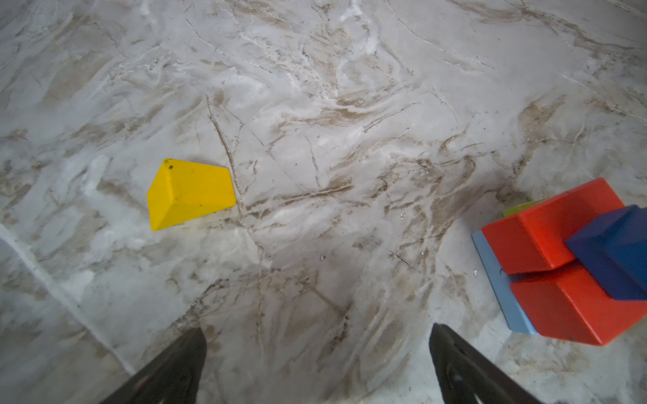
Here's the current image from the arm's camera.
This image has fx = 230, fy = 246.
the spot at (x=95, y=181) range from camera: 16.4cm
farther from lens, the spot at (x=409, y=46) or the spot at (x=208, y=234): the spot at (x=409, y=46)
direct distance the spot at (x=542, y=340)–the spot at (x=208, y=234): 22.6cm
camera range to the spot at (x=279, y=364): 13.4cm
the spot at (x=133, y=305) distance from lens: 14.1cm
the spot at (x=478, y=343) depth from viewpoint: 14.1cm
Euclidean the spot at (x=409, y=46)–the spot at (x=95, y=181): 28.2cm
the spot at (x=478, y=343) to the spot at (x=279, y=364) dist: 12.2cm
